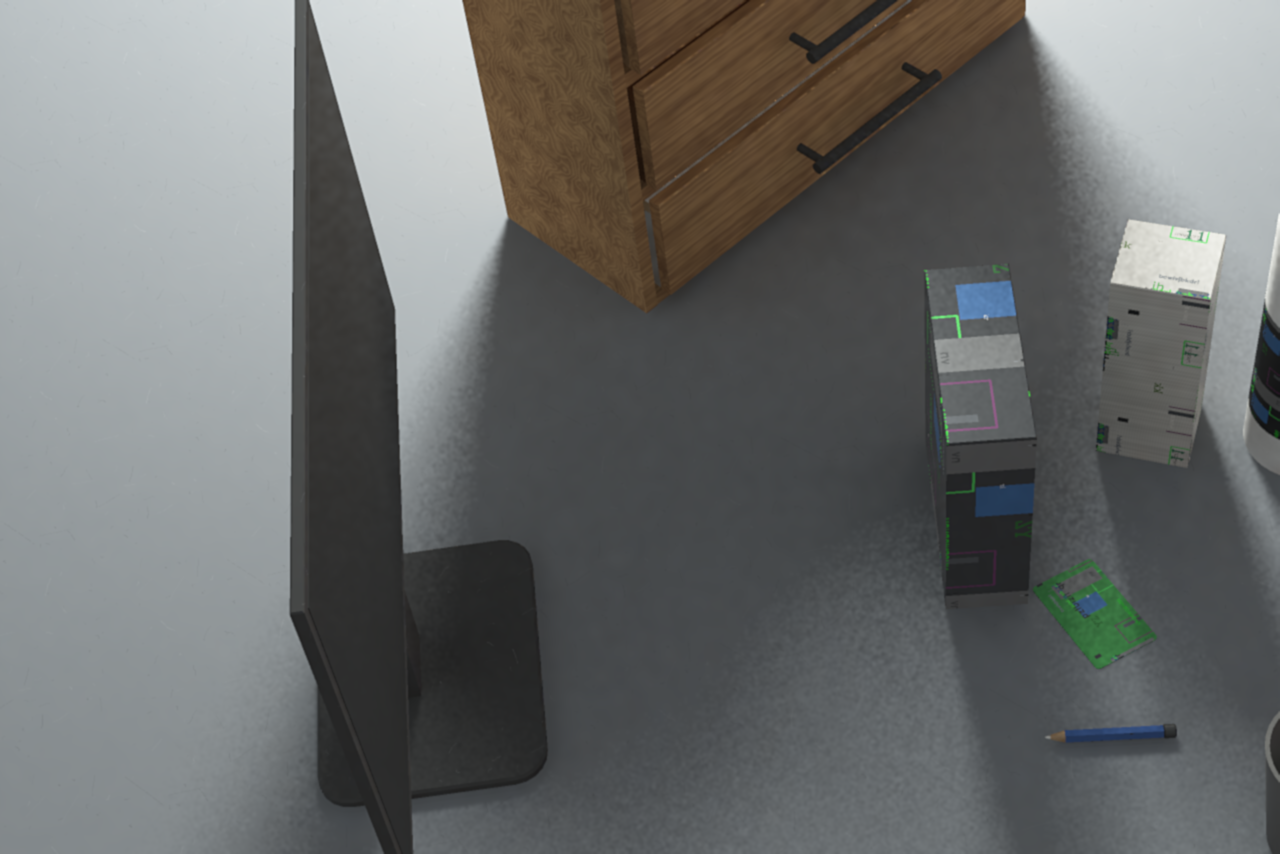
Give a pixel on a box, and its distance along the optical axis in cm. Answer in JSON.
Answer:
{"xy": [1158, 341], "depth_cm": 162.7}

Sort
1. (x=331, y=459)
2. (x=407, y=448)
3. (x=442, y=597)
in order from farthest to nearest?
(x=407, y=448)
(x=442, y=597)
(x=331, y=459)

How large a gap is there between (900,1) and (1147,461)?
0.460 metres

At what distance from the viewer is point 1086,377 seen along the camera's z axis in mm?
1795

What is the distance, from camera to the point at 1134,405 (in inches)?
66.53

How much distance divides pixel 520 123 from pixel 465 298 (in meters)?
0.169

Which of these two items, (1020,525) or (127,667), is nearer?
(1020,525)

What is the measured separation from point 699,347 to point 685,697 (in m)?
0.347

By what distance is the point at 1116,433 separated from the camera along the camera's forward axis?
1722 millimetres

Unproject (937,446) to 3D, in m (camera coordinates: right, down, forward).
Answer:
(0.218, 0.014, 1.616)

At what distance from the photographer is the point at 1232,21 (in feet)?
6.723

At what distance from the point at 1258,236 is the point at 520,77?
640 mm

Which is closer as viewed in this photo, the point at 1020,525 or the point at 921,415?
the point at 1020,525

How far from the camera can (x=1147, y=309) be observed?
1.606 metres

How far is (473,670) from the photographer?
1663mm

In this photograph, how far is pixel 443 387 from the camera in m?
1.861

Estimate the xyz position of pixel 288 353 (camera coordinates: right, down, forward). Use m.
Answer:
(-0.304, -0.063, 1.905)

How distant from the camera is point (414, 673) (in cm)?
163.0
